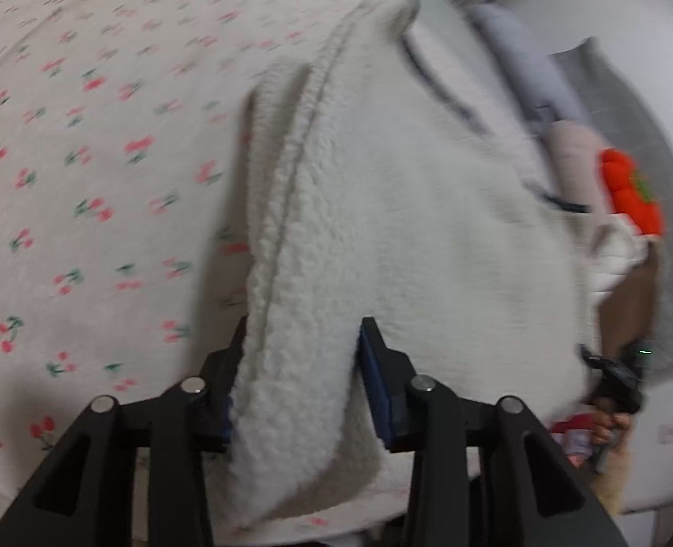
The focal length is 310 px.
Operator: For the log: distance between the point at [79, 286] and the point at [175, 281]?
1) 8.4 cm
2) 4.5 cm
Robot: 2
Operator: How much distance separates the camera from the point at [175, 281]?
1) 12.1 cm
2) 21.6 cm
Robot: 1
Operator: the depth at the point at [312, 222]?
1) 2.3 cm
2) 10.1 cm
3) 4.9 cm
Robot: 2
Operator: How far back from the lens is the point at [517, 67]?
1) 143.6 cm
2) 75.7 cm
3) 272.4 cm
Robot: 2
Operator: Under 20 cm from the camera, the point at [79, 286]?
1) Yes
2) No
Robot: 1
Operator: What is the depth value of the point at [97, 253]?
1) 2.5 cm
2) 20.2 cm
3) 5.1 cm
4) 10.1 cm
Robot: 4
